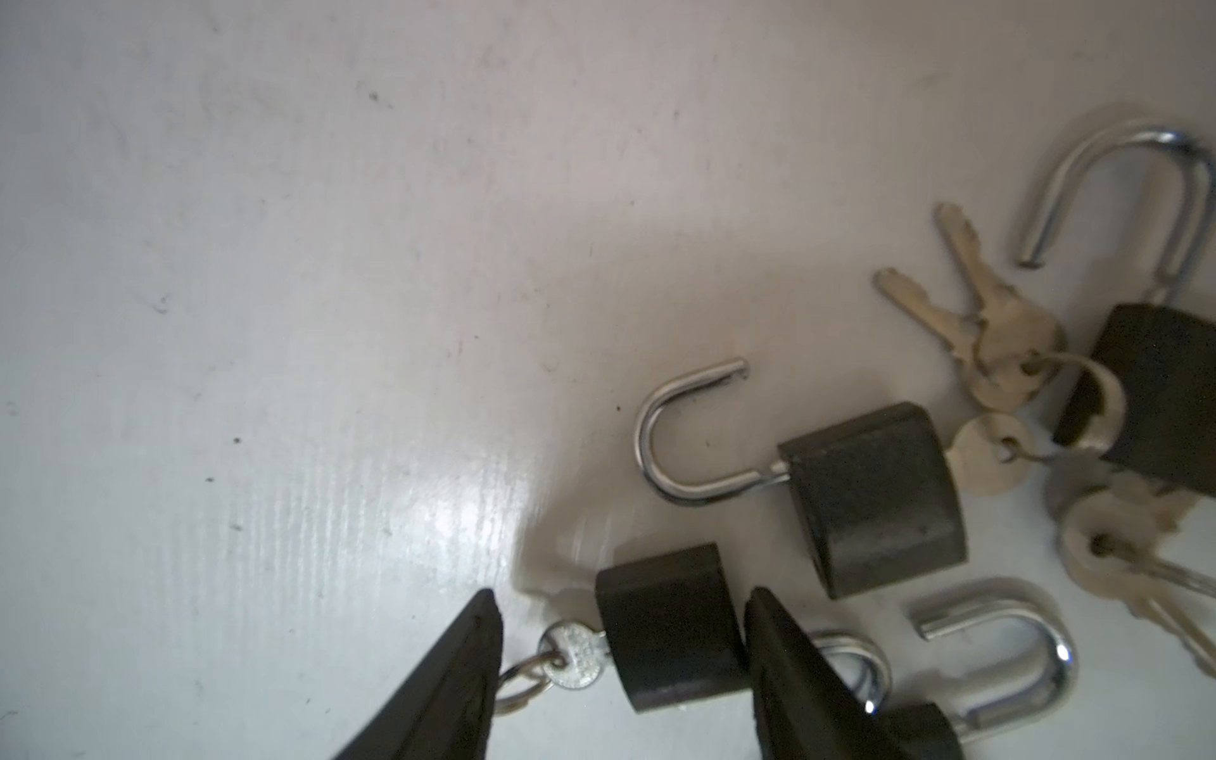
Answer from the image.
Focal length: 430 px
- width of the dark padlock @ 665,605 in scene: 28 mm
